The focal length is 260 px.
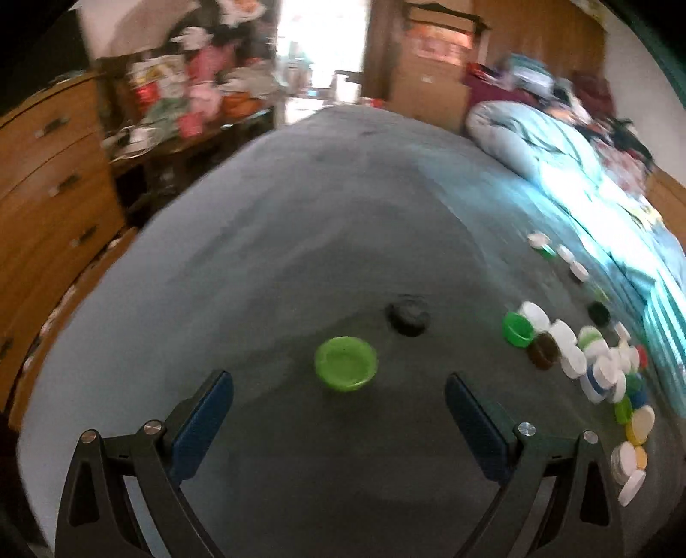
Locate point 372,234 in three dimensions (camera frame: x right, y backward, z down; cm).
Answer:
(3.1, -23.9, -5.7)

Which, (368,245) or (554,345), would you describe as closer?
(554,345)

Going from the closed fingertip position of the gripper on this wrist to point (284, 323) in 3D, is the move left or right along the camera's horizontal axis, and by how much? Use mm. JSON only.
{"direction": "left", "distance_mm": 33}

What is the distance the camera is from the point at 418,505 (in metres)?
0.09

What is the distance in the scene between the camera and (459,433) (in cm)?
12.0

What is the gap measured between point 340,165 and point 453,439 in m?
0.37

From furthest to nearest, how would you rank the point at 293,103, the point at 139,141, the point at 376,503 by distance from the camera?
the point at 293,103 → the point at 139,141 → the point at 376,503

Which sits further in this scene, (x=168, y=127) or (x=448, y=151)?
(x=168, y=127)

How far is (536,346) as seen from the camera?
0.508 ft

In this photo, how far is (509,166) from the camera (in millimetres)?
639

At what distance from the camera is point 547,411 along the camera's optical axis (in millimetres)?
129

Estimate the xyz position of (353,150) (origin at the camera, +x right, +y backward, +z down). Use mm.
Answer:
(27, -427, -266)

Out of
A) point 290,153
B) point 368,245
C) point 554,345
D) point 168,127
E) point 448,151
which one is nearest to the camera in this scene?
point 554,345

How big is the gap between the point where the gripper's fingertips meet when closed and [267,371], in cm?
3.9

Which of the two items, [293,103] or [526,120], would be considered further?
[293,103]

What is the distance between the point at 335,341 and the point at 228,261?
0.359ft

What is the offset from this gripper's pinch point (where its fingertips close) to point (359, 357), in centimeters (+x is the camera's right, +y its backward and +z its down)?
(1.1, -0.6, -0.3)

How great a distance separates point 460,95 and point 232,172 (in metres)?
1.49

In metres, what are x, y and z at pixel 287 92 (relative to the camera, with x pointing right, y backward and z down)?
(-0.365, -1.422, -1.429)

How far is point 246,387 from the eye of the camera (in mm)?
126

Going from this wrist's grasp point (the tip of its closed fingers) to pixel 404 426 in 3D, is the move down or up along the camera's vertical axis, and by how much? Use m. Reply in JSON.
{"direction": "down", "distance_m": 0.033}

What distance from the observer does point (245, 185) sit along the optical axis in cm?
27.9

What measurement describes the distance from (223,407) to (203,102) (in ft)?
4.57

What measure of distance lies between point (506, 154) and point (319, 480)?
0.93 m

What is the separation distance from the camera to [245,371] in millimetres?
132

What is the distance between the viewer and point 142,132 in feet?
2.08

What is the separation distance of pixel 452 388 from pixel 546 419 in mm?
108
